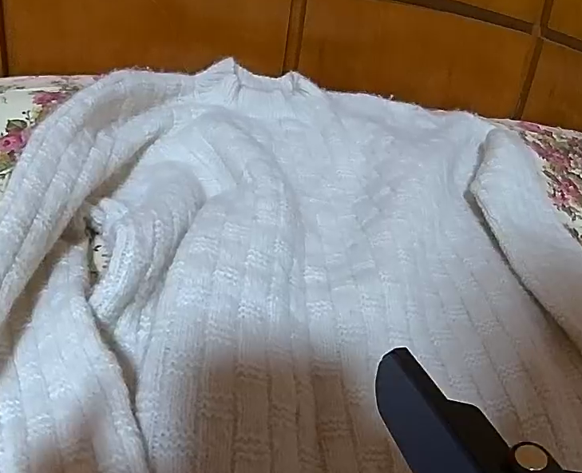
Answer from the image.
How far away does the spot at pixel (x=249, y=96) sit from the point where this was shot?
480 millimetres
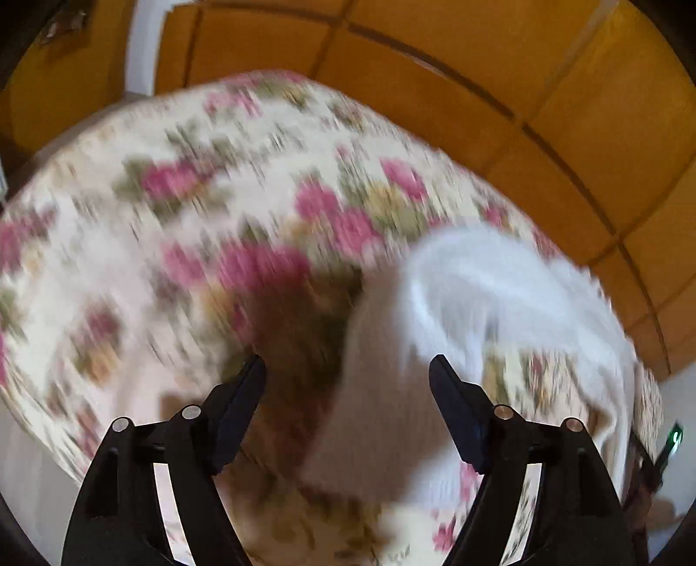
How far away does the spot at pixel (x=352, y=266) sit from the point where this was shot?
169 millimetres
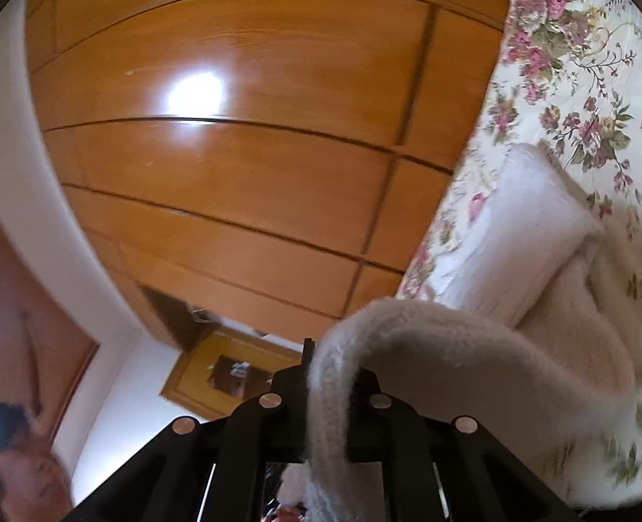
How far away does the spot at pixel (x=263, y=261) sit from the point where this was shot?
1033 millimetres
